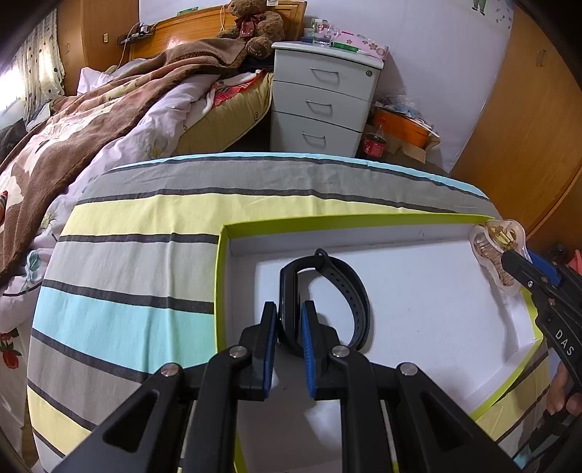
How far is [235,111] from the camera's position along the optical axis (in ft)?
2.082

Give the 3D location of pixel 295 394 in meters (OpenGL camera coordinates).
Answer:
(0.005, -0.080, -0.105)

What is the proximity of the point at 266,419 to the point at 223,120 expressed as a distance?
74.5 cm

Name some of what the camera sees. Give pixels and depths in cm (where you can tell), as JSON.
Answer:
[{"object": "black wristband", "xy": [341, 287], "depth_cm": 13.6}, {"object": "striped cloth", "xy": [138, 262], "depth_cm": 14.1}, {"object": "clip", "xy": [498, 255]}]

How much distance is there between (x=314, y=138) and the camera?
2.782 feet

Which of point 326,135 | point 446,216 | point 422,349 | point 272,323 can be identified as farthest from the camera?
point 326,135

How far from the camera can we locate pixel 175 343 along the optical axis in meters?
0.115

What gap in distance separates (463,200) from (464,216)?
104mm

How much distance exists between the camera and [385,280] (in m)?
0.150

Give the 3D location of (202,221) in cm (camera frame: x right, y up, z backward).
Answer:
(-6.7, 2.2, -16.5)

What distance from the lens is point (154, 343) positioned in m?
0.112

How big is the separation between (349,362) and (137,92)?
887 millimetres

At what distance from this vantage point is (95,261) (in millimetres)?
136

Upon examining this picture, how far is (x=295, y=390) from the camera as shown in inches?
4.20

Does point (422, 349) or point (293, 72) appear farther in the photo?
point (293, 72)

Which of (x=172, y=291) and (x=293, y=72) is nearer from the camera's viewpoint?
(x=172, y=291)

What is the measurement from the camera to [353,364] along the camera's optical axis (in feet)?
0.227

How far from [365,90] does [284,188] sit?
712 millimetres
